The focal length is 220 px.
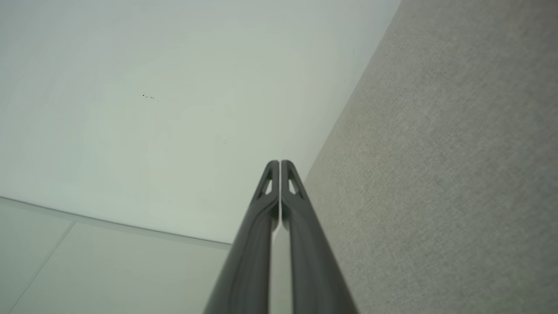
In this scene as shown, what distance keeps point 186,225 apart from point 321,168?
2.756 ft

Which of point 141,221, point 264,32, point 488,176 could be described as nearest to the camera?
point 488,176

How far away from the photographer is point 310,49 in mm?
547

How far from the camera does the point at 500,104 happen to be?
5.56 inches

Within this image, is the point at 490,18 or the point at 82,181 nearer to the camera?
the point at 490,18

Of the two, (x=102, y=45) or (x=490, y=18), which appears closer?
(x=490, y=18)

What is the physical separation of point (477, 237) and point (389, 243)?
0.081 metres

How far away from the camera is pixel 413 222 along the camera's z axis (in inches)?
7.36

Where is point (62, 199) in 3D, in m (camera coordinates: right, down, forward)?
(-0.951, 0.196, 0.902)

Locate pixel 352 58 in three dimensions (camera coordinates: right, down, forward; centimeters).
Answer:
(19.4, -25.2, 55.4)

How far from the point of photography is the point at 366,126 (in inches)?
11.96

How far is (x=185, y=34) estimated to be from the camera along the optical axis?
21.46 inches

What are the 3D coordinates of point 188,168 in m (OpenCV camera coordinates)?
(-0.341, 0.054, 0.816)

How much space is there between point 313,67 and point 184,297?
882mm

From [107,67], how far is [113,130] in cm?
21.9

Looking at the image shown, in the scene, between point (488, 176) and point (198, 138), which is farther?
point (198, 138)

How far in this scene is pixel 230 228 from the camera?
40.35 inches

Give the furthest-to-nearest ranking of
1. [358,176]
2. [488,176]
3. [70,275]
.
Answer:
1. [70,275]
2. [358,176]
3. [488,176]

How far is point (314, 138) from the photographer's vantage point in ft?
2.308

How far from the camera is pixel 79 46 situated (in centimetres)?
56.6

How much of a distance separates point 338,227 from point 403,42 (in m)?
0.262

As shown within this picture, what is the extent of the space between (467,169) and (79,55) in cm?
87.7

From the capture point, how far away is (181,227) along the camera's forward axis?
1.029m
